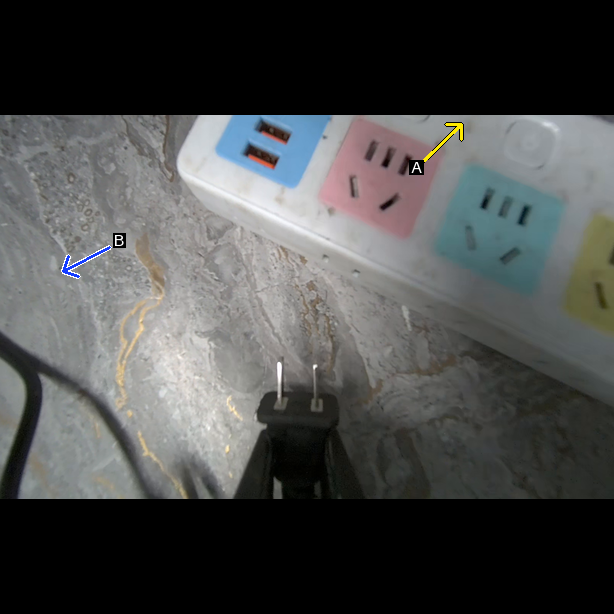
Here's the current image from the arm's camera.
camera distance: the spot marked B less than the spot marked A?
no
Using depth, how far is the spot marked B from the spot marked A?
approximately 18.1 centimeters
